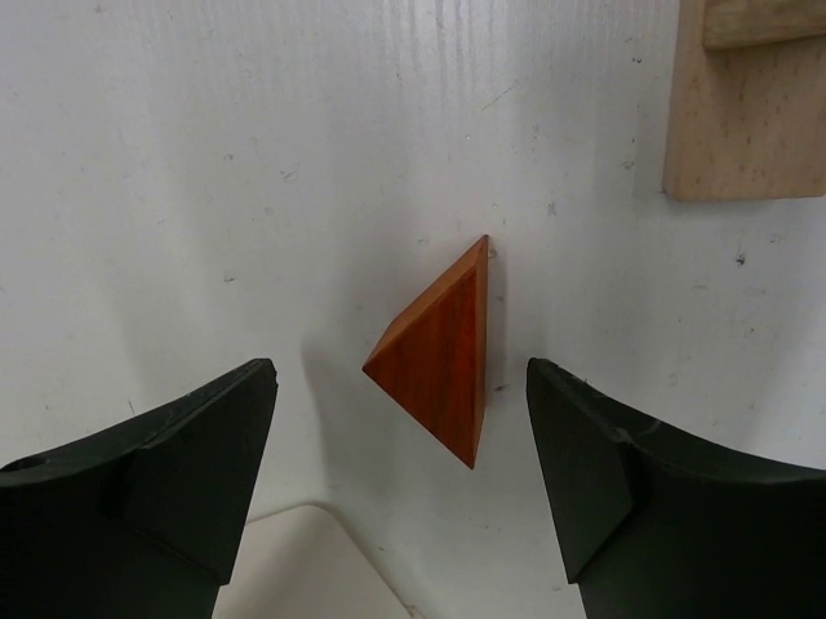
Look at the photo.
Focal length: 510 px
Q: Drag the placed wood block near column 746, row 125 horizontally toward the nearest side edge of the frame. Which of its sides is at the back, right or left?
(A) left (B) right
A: A
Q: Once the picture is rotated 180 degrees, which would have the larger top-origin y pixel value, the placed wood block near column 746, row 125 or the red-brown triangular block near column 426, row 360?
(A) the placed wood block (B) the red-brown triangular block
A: A
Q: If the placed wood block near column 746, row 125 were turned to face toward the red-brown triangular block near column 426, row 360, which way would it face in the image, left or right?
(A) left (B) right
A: A
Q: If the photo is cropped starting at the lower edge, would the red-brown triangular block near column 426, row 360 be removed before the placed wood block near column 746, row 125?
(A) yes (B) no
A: A
